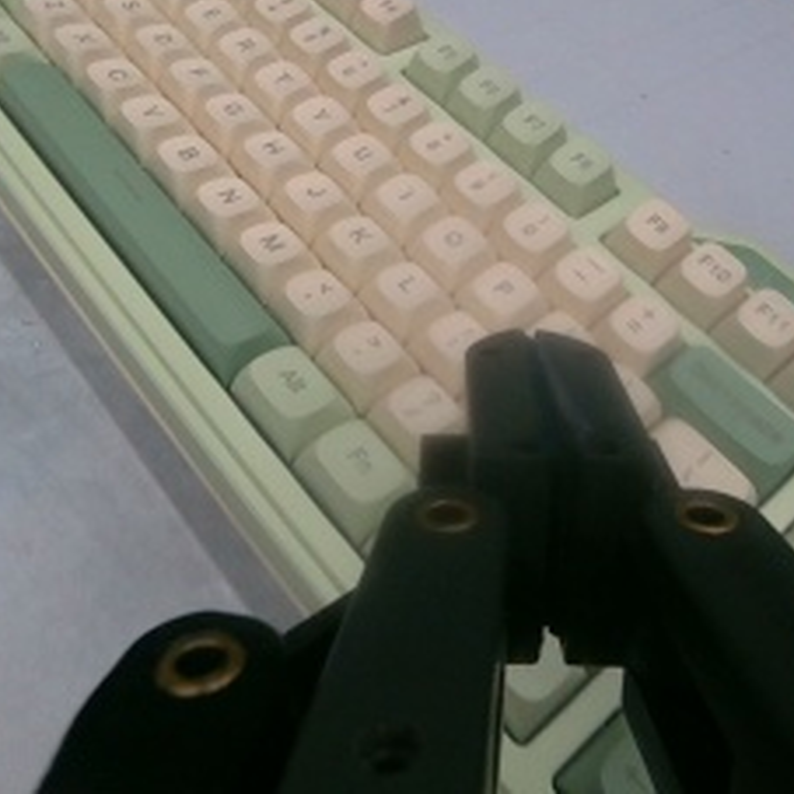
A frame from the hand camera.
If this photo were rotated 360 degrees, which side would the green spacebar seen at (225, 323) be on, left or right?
left
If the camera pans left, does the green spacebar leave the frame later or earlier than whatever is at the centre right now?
later
